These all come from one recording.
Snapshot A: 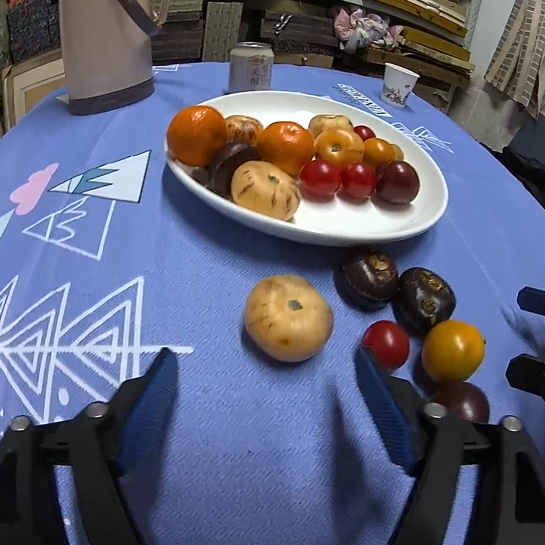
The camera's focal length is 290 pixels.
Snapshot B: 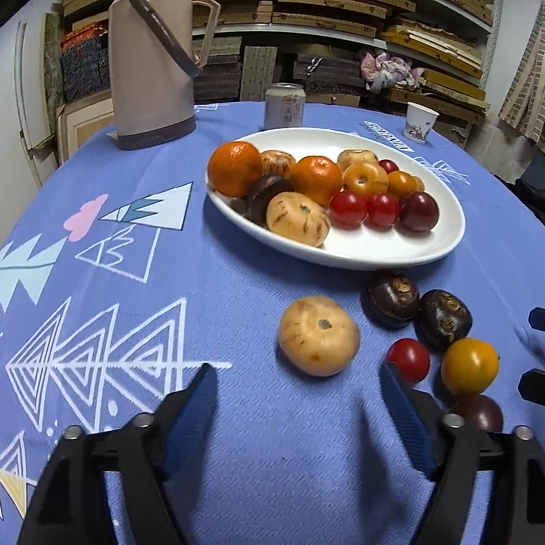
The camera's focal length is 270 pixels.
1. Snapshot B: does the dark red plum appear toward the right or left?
Right
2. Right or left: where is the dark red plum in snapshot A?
Right
